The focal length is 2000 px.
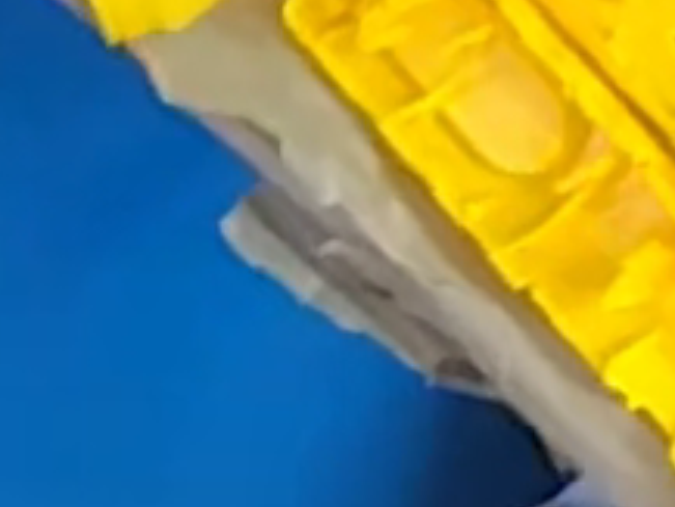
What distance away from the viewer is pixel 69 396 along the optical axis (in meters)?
1.34

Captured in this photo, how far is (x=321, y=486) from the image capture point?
4.543ft

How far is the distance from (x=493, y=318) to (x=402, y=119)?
4.5 cm

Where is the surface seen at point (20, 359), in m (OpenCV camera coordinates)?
(-0.206, 0.069, 1.326)

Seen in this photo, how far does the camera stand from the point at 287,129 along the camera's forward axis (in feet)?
1.37

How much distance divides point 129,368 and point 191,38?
0.95 metres

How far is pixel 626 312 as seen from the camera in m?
0.39

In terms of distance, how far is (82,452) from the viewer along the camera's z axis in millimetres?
1354

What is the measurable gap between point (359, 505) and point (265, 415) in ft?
0.30

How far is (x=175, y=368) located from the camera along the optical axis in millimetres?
1363

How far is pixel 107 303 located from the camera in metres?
1.34

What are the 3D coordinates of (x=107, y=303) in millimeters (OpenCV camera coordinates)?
(-152, 33, 1342)

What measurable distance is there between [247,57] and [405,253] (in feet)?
0.17

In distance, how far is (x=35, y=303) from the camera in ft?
4.35

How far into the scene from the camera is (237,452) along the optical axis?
1.38m

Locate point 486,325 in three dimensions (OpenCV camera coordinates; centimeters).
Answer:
(3.1, 1.5, 41.1)

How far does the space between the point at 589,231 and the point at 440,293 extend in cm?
3.8
